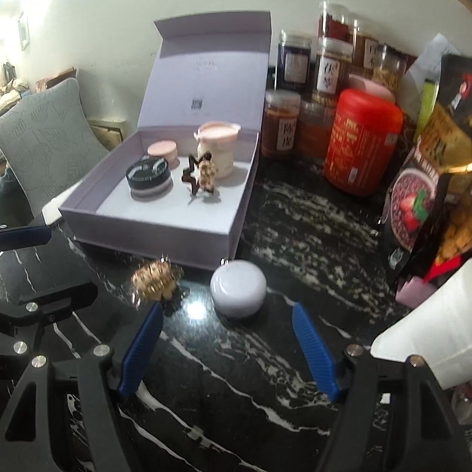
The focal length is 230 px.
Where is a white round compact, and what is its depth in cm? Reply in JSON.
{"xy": [239, 284], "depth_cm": 19.6}
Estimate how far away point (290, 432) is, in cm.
14.0
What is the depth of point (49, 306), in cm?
9.6
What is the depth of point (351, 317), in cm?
20.6
